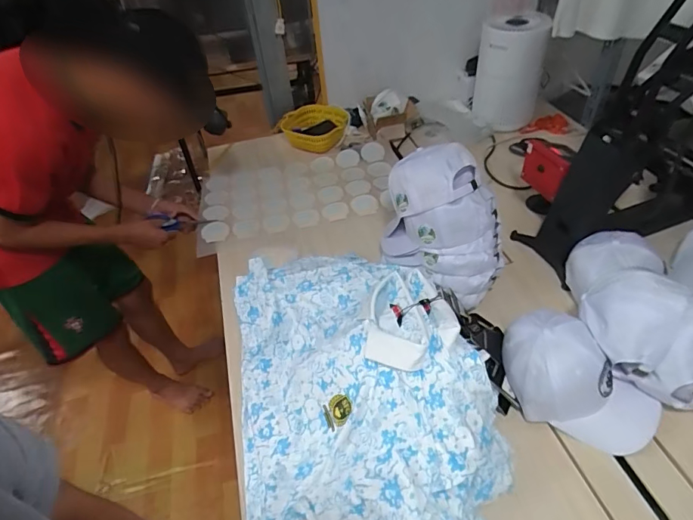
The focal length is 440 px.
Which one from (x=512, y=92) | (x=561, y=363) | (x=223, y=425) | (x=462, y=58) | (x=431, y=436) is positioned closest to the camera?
(x=431, y=436)

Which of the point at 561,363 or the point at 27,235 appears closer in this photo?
the point at 561,363

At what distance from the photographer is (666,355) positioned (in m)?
0.669

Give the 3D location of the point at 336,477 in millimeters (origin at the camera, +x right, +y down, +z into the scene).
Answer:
(-14, 306, 622)

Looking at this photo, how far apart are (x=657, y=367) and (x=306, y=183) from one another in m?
0.958

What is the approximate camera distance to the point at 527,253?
1.033 m

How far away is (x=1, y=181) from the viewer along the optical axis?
823 millimetres

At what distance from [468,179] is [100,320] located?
3.318 feet

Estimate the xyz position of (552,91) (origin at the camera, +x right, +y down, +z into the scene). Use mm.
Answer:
(758, -623, 1624)

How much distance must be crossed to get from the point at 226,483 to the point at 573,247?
1235 millimetres

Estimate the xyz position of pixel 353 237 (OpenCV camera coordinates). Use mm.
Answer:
(18, -58, 1153)

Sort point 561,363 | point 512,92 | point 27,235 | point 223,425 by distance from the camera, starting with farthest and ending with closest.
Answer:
point 223,425
point 512,92
point 27,235
point 561,363

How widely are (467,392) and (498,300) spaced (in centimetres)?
47.5

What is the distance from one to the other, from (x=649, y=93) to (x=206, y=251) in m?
0.983

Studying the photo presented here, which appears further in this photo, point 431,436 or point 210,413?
point 210,413

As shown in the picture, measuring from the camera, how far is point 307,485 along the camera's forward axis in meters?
0.628

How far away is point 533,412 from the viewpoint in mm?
721

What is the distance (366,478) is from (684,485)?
18.73 inches

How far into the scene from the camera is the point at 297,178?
1319mm

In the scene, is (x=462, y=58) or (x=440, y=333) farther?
(x=462, y=58)

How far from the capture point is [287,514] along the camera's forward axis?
1.910 ft

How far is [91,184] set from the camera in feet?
3.652

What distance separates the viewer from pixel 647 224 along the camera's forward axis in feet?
3.359
